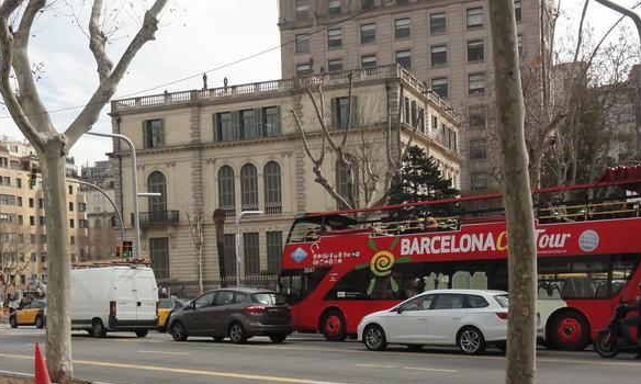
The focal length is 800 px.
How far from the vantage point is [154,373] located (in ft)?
49.5

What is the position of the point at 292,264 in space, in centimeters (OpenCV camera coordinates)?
(-86, 225, 2452)

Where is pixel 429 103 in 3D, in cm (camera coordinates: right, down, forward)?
(788, -635, 5787)

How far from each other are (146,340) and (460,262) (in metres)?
10.4

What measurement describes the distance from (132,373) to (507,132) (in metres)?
10.7

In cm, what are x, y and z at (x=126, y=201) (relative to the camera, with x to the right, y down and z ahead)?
(-1692, 84, 6999)

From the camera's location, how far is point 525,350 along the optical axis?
6406 millimetres

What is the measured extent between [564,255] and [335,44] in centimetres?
5692

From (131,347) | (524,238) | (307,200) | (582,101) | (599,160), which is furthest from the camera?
(307,200)

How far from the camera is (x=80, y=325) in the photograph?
27.1m

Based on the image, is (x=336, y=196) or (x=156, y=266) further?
(x=156, y=266)

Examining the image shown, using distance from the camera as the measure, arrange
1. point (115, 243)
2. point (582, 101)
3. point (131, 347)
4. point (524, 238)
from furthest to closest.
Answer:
point (115, 243)
point (582, 101)
point (131, 347)
point (524, 238)

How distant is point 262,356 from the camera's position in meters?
18.3

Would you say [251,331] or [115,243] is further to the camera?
[115,243]

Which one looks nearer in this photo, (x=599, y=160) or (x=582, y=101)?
(x=582, y=101)

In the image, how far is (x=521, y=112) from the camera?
21.9 ft

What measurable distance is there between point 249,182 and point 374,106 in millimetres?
13783

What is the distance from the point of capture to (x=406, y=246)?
21.8 metres

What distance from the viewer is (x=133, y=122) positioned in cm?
6585

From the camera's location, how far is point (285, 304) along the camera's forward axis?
75.3 feet

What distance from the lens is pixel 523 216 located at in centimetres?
650

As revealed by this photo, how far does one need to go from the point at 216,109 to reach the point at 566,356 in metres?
49.0

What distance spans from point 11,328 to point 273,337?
64.2 ft
